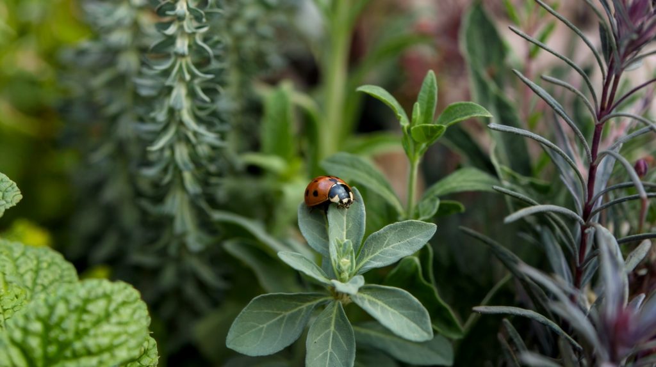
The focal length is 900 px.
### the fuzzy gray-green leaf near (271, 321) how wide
approximately 0.3 in

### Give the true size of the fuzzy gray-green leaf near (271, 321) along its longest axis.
approximately 0.6 in

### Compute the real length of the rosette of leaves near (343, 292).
approximately 1.3 in

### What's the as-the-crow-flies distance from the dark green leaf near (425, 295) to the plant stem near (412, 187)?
approximately 0.7 in

